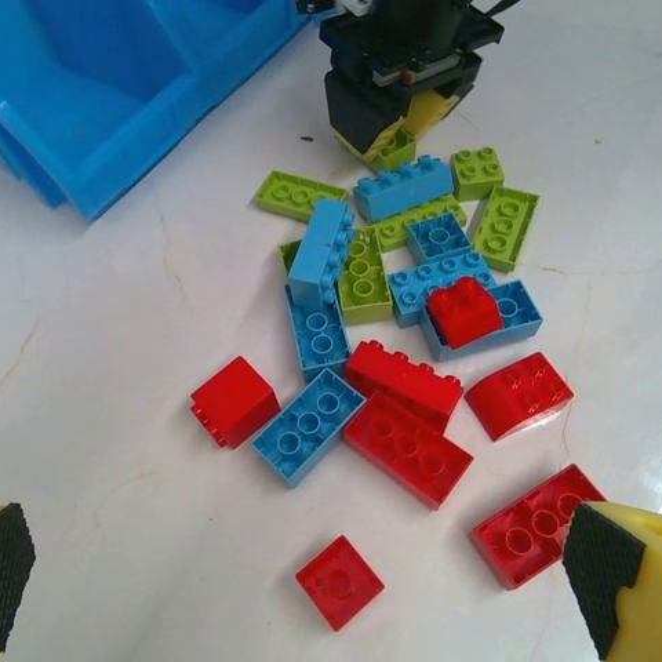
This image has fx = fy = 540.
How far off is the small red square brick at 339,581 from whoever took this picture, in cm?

26.2 centimeters

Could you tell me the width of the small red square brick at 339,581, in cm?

3.1 centimeters

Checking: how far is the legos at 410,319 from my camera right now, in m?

0.344 meters

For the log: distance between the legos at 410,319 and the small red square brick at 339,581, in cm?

16.1 centimeters

